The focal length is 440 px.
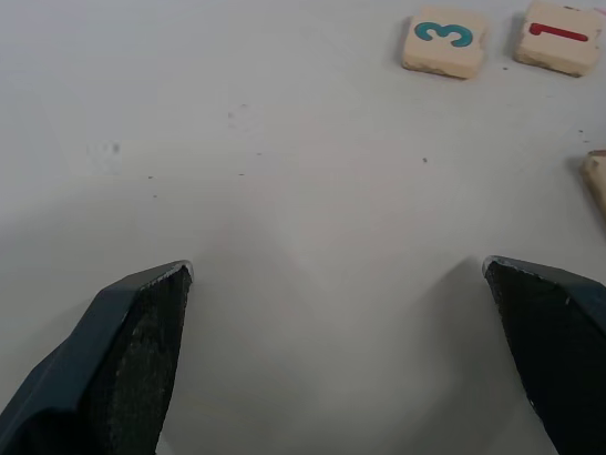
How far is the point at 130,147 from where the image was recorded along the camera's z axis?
0.409ft

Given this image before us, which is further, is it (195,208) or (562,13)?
(562,13)

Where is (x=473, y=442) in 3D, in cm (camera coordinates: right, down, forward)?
(3.2, 4.1, 8.3)

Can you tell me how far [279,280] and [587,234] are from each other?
8.0 centimetres

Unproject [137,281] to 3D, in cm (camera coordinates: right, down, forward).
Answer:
(-3.0, 1.0, 8.0)

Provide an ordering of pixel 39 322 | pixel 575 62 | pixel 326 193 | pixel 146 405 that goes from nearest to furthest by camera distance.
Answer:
pixel 146 405, pixel 39 322, pixel 326 193, pixel 575 62

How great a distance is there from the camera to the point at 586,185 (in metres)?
0.122

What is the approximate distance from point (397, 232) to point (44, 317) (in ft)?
0.275

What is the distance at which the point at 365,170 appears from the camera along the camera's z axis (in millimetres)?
122

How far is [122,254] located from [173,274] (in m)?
0.023

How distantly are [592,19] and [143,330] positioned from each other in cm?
19.5

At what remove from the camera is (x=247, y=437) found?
0.270 feet

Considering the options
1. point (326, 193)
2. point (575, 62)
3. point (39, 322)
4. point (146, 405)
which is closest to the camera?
point (146, 405)

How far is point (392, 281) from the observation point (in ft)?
0.337

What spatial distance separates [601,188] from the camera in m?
0.119

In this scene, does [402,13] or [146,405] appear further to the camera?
[402,13]

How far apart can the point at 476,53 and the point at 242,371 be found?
5.18 inches

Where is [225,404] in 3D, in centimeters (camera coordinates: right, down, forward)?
(-1.5, 3.5, 8.6)

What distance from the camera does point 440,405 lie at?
87mm

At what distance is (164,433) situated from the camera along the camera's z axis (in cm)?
8.2

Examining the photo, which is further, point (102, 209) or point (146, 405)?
point (102, 209)

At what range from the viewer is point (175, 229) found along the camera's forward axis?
0.358 ft
